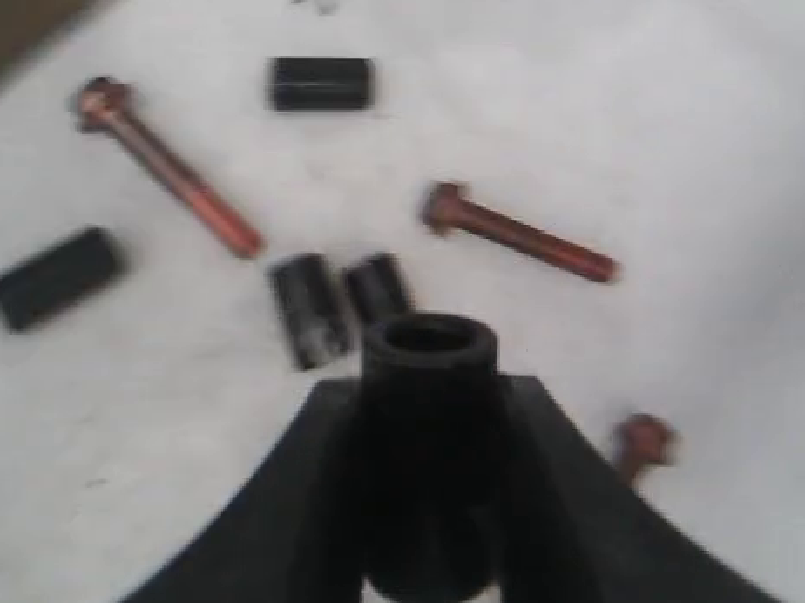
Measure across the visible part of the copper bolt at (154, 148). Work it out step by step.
Real size ≈ 7.8 cm
Edges: (82, 89), (255, 230)
Size in pixels = √((255 − 82)² + (230 − 89)²) = 223 px
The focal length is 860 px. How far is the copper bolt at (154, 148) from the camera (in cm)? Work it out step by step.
Depth = focal length × real size / size in pixels = 860 × 7.8 / 223 = 30.1 cm
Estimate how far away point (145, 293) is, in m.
0.287
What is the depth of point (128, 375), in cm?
27.3
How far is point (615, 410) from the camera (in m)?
0.330
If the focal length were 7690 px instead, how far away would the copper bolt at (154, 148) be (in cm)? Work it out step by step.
Depth = focal length × real size / size in pixels = 7690 × 7.8 / 223 = 269.0 cm
